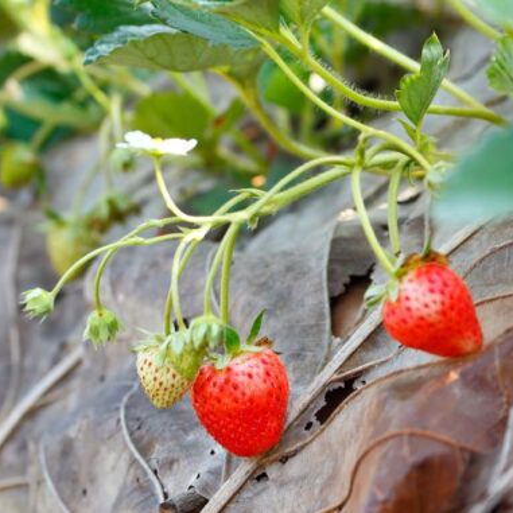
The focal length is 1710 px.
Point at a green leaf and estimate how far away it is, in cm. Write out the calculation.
Pixel: (163, 50)
Edges: (88, 49), (253, 55)
Apparent size = √((253 - 88)² + (55 - 49)²) = 165 px
Physical size ≈ 5.9 cm
Distance = focal length × physical size / apparent size = 1710 × 5.9 / 165 = 61.1 cm
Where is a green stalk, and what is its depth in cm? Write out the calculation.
Pixel: (366, 98)
Edges: (278, 39), (501, 123)
Apparent size = √((501 - 278)² + (123 - 39)²) = 238 px
Physical size ≈ 8.4 cm
Distance = focal length × physical size / apparent size = 1710 × 8.4 / 238 = 60.4 cm
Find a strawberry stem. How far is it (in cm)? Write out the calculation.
Pixel: (368, 222)
Edges: (350, 174), (389, 275)
Apparent size = √((389 - 350)² + (275 - 174)²) = 108 px
Physical size ≈ 3.4 cm
Distance = focal length × physical size / apparent size = 1710 × 3.4 / 108 = 53.8 cm
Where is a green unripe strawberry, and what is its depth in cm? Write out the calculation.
Pixel: (160, 379)
Edges: (139, 350), (177, 401)
Apparent size = √((177 - 139)² + (401 - 350)²) = 64 px
Physical size ≈ 2.1 cm
Distance = focal length × physical size / apparent size = 1710 × 2.1 / 64 = 56.1 cm
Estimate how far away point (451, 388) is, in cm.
52.6
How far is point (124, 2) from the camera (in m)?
0.68
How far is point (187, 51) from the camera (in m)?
0.62
